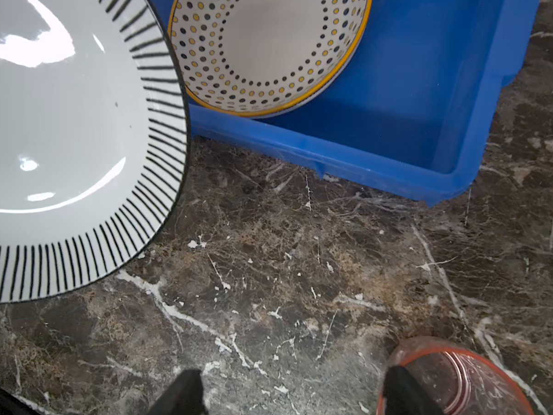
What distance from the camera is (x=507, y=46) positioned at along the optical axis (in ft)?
0.593

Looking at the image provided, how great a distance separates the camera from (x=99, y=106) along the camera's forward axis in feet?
0.566

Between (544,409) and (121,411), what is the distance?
38.1 centimetres

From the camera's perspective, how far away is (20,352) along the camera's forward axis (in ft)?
1.237

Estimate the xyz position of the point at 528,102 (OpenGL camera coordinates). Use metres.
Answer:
(0.223, 0.087, -0.258)

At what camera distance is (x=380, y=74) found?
29.4cm

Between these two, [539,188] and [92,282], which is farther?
[539,188]

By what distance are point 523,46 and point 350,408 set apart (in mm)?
280

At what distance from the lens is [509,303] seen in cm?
23.9

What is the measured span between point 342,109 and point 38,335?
41.7 cm

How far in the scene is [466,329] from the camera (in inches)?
9.66

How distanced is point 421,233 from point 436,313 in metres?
0.064

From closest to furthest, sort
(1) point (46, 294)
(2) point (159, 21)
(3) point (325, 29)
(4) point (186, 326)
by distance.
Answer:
(2) point (159, 21)
(1) point (46, 294)
(3) point (325, 29)
(4) point (186, 326)

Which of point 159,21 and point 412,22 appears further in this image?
point 412,22

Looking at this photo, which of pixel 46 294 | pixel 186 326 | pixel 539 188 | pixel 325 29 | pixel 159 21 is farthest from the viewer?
pixel 186 326

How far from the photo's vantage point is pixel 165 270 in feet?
1.105

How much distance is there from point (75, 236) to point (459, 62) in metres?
0.334

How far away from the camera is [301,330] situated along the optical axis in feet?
0.933

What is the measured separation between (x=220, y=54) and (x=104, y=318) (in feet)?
0.971

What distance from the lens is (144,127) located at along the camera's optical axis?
0.175m

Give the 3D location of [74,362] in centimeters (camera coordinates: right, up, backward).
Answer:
(-22.2, -16.0, -35.3)

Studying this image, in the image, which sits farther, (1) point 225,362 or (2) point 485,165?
(1) point 225,362

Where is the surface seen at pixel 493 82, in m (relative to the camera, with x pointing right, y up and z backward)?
(0.132, 0.071, -0.179)
